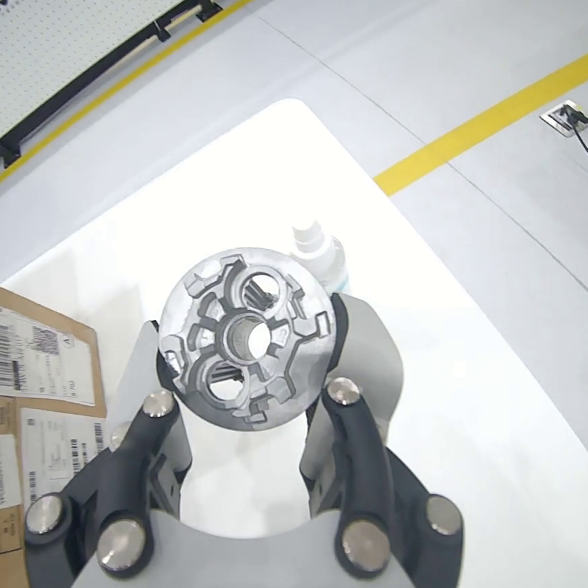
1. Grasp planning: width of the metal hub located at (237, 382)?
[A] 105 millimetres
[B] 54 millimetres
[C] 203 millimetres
B
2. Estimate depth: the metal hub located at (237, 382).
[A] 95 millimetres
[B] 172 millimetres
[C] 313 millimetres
A
